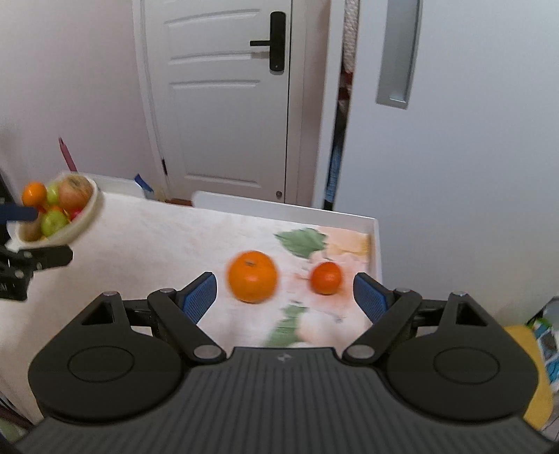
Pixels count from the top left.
[request] To set a cup at the far right of the pair in the image, next to which object should it go, the orange at (251, 273) or the green apple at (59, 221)? Answer in JSON.
[reply] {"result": "the orange"}
[request] Measuring horizontal pixel position from the image's left edge, is the green apple nearer to that edge than the orange at (251, 273)? Answer in JSON.
[reply] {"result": "yes"}
